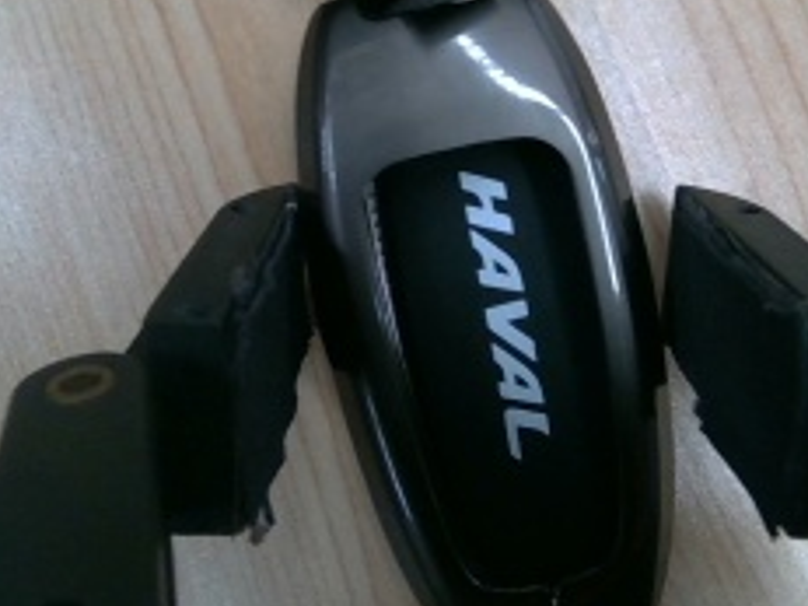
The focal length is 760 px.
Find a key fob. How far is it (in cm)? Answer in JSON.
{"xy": [477, 257], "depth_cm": 9.6}
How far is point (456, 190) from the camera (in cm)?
9.6
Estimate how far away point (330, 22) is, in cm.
9.4
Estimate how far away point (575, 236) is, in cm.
9.4
